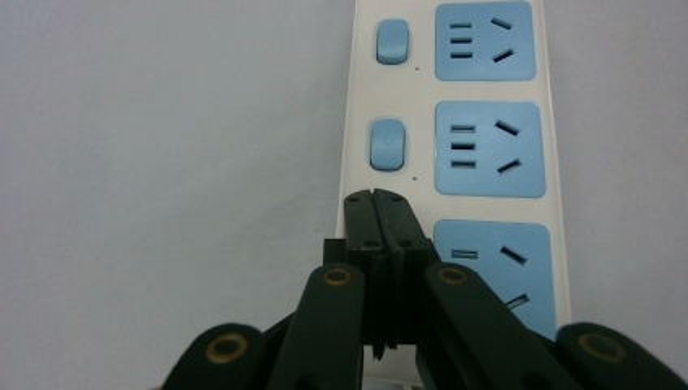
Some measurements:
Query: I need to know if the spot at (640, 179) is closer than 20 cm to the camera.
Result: yes
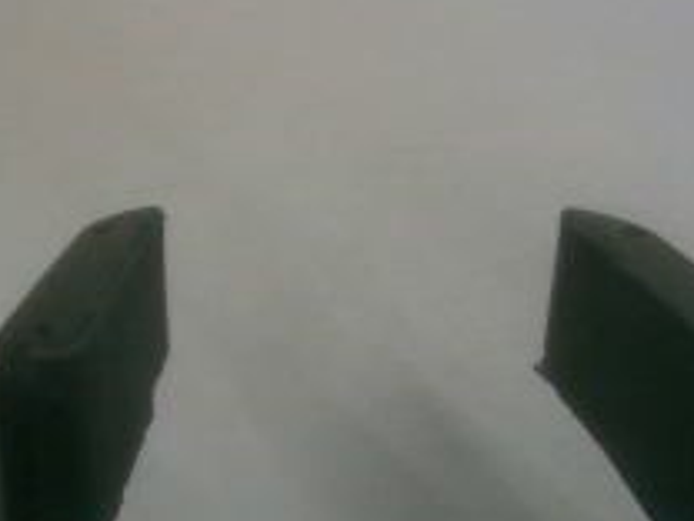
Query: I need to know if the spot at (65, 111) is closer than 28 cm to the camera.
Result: yes
